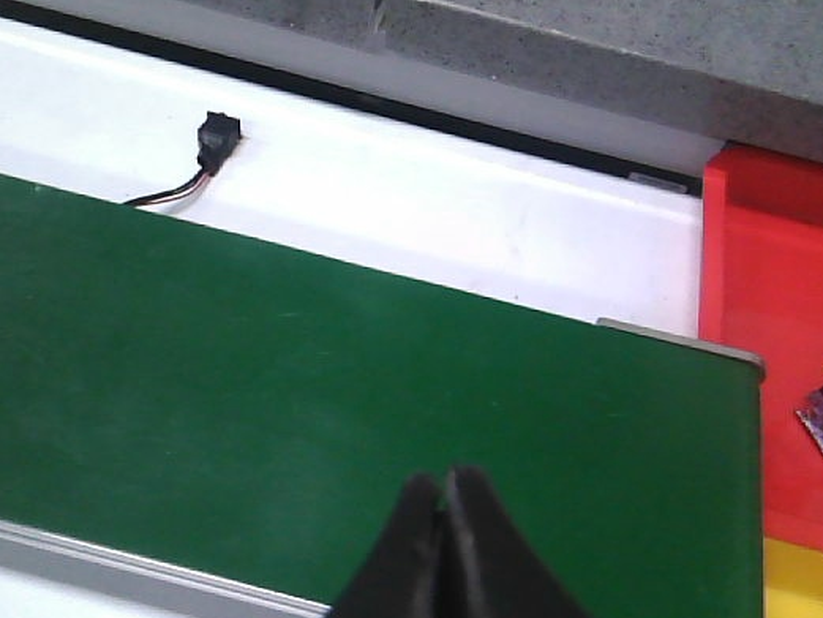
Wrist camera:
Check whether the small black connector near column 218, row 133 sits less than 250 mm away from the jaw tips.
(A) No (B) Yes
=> (A) No
